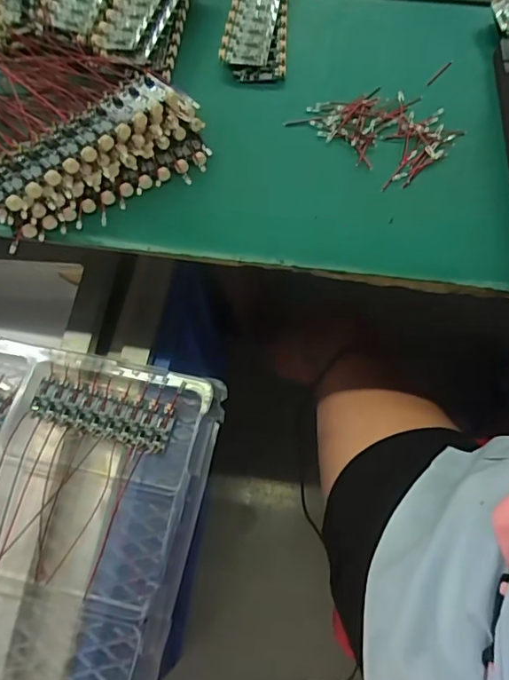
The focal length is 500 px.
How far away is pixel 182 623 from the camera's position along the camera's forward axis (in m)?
0.885

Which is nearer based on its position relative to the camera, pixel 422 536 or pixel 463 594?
pixel 463 594

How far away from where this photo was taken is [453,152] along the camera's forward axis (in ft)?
1.281

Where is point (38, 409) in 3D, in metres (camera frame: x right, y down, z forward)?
(-0.206, 0.065, 0.490)

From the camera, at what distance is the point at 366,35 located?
45.3cm

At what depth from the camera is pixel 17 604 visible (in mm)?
436

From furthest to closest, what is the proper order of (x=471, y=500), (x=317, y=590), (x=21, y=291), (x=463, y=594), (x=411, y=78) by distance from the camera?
(x=317, y=590) → (x=21, y=291) → (x=411, y=78) → (x=471, y=500) → (x=463, y=594)

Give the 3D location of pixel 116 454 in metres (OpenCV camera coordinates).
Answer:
(-0.126, 0.104, 0.471)

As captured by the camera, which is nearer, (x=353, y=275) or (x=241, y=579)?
(x=353, y=275)

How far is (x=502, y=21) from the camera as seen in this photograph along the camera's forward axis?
0.417 meters

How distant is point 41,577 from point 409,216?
42.5cm

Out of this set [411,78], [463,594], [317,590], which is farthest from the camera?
[317,590]

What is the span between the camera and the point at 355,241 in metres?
0.379

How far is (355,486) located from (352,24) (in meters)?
0.447

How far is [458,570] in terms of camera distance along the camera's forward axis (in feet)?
1.180

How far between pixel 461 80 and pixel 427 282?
21.0cm

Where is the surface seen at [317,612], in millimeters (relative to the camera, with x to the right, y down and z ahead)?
(112, 479, 907)

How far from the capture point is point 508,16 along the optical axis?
417mm

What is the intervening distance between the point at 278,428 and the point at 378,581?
534mm

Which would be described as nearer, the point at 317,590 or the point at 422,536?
the point at 422,536

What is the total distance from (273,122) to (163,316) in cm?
43.7

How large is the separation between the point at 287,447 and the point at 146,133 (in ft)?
2.252

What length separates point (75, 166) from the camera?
359 millimetres
